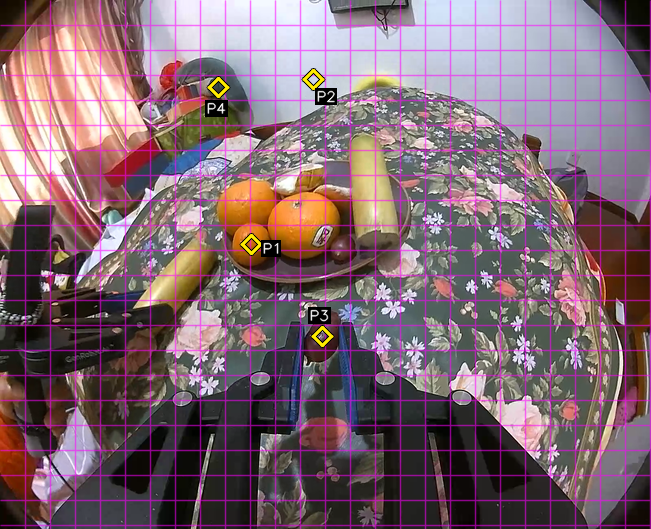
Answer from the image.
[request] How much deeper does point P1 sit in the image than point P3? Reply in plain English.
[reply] The gap is 8.6 cm.
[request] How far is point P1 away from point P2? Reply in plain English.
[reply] Straight line: 146.9 cm.
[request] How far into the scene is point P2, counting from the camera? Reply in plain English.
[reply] Roughly 117.3 cm.
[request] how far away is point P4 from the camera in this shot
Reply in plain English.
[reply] 121.3 cm, roughly.
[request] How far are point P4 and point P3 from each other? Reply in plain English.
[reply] Looks like 175.3 cm.
